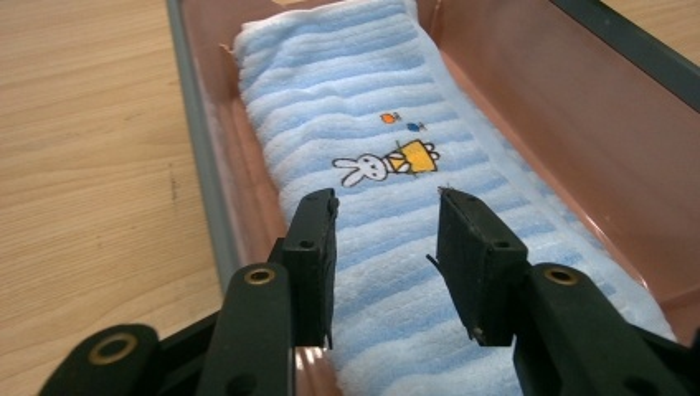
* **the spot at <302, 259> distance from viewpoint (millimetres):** 74
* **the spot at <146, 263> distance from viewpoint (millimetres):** 193
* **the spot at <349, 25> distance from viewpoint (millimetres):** 240
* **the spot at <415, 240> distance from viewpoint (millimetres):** 173
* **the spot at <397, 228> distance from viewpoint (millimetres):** 177
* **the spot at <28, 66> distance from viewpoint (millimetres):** 282
